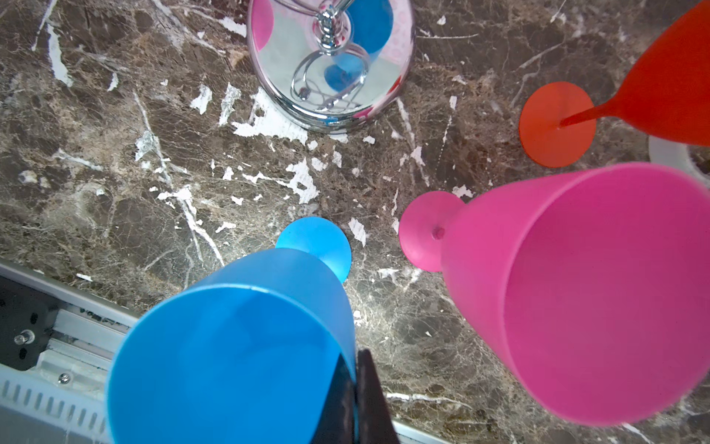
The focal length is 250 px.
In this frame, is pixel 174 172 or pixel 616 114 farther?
pixel 174 172

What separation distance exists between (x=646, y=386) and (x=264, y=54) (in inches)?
11.27

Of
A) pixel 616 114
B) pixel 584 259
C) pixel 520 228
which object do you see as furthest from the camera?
pixel 616 114

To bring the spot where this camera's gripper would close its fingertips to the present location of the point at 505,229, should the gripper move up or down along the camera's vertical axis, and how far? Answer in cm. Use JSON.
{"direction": "up", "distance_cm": 4.8}

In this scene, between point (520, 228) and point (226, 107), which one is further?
point (226, 107)

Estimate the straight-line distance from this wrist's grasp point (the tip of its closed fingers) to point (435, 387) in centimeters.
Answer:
21.9

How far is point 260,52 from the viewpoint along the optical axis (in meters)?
0.21

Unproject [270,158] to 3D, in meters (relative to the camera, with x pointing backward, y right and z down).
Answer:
(-0.236, -0.078, -0.057)

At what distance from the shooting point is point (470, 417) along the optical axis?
0.872 ft

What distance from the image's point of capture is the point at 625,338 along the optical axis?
104 mm

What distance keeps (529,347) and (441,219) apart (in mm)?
139

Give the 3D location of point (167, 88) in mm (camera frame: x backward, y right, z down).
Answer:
(-227, -169, -115)

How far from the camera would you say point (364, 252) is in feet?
0.81

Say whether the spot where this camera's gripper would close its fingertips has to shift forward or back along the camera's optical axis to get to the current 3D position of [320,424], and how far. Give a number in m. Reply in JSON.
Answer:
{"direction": "back", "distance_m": 0.032}

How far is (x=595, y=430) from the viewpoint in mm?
274

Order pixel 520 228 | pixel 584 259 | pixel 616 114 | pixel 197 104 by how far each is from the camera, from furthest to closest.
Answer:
pixel 197 104, pixel 616 114, pixel 584 259, pixel 520 228

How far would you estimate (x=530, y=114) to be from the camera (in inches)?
9.29

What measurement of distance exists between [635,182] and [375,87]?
0.584 feet

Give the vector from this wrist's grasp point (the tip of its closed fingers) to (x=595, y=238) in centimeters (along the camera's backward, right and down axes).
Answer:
(-2.3, 11.6, -4.4)

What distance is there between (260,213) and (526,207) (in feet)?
0.70

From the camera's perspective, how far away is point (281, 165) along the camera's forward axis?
0.24m

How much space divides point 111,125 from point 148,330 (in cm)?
24.3

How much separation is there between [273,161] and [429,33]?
18.3 cm

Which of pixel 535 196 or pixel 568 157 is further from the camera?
pixel 568 157

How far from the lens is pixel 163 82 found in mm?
227

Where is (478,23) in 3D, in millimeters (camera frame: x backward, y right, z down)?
(-230, 116, -173)

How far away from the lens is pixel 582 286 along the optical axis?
0.12 m
